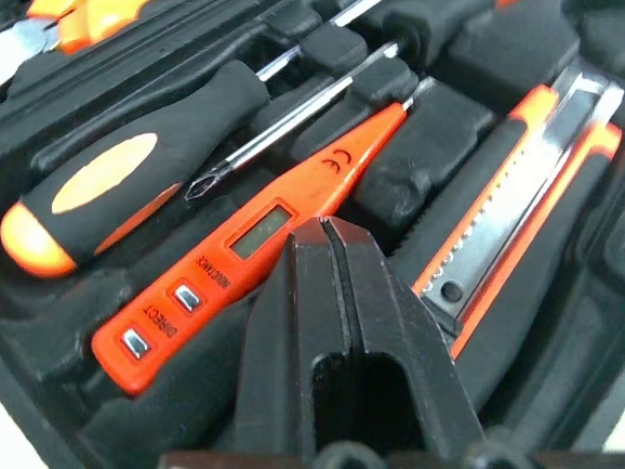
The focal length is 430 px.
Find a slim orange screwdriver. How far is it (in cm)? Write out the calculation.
Pixel: (258, 239)
Endpoints: (107, 372), (401, 104)
Size in the image = √((401 − 107)² + (372 − 104)²) = 398 px
Actual size ≈ 10.0 cm
Distance = focal length × actual size ÷ size in the image = 430 × 10.0 ÷ 398 = 10.8 cm
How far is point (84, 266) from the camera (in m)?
0.105
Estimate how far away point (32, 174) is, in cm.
11.0
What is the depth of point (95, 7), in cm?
13.2
